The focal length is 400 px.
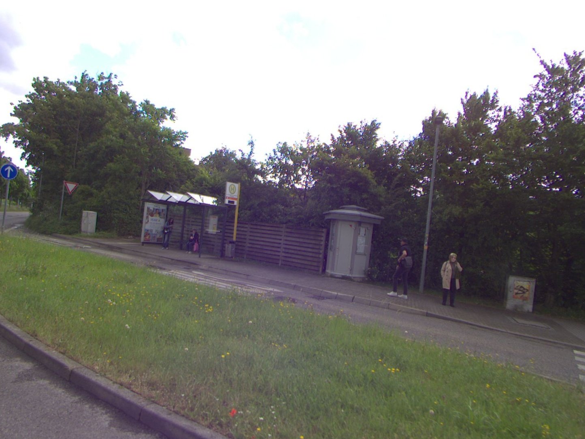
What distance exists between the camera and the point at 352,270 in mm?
15185

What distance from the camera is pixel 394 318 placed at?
944cm

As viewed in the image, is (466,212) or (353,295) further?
(466,212)

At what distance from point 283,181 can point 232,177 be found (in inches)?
99.2

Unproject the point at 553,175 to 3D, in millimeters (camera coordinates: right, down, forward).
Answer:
(8289, -1319, 13198)

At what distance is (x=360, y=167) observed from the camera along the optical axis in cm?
1683

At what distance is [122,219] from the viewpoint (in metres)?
24.1

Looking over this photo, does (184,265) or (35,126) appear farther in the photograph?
(35,126)

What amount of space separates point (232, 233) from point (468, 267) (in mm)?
10471

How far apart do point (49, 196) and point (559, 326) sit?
32.3 metres

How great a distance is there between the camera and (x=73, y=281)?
7.05m

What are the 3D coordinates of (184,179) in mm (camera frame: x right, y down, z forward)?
(-7483, -2662, 27432)

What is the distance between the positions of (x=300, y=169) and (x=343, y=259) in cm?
642

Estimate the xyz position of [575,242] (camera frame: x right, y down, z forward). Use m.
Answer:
(9.66, 0.78, 14.11)

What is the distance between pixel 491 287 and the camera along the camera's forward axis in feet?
52.4

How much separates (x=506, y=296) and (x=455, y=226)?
10.2ft

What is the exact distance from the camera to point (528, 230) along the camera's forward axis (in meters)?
15.0

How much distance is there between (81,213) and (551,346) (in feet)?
80.1

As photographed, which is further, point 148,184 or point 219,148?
point 219,148

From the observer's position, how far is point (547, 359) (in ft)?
24.7

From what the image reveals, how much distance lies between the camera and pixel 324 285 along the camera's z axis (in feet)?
42.7

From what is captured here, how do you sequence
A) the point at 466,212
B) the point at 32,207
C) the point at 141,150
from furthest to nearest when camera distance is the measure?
1. the point at 32,207
2. the point at 141,150
3. the point at 466,212

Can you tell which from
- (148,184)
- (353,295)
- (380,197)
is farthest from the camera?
(148,184)
